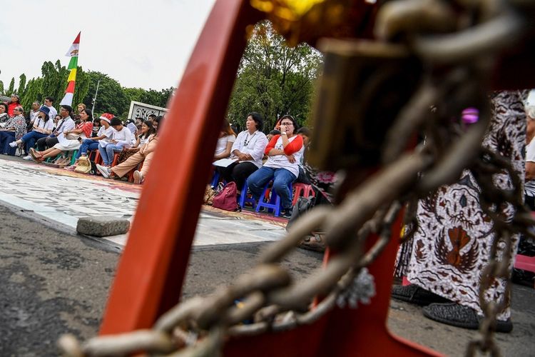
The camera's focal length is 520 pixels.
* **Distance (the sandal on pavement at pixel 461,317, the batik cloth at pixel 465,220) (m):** 0.3
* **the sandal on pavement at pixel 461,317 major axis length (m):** 0.3
